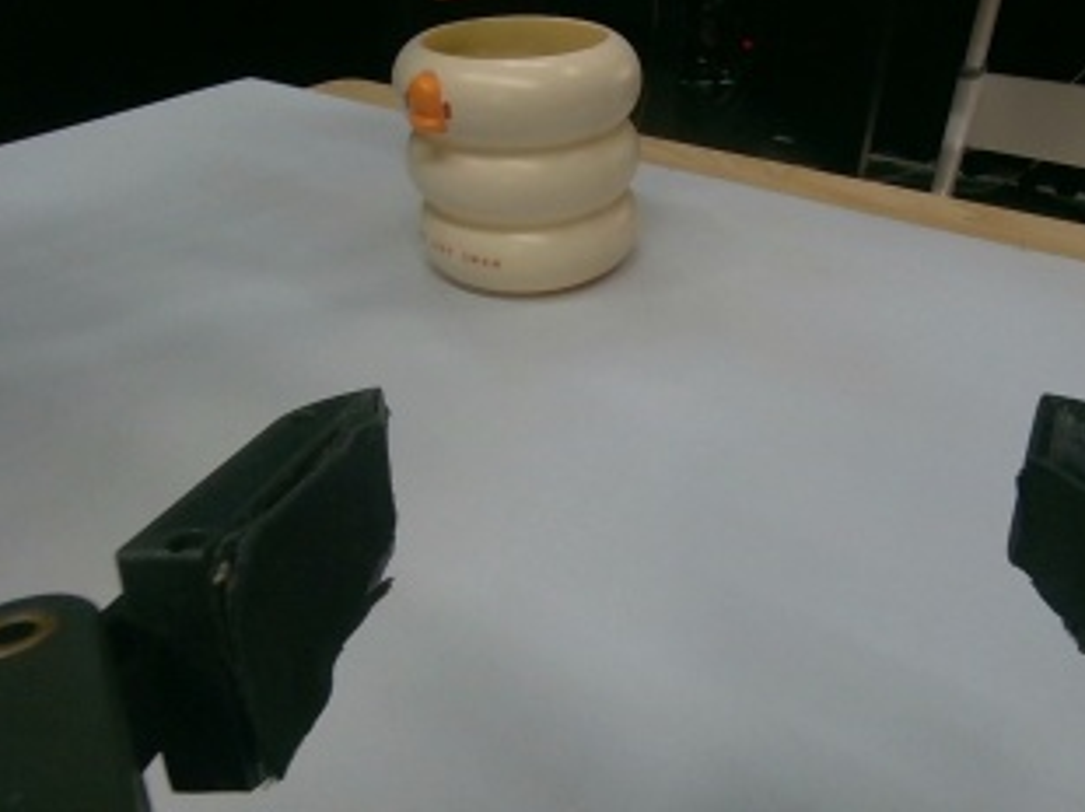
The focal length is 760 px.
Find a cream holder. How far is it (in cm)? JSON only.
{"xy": [519, 85], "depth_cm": 28.1}
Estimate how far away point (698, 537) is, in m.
0.226
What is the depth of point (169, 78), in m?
0.776
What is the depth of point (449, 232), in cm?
32.5
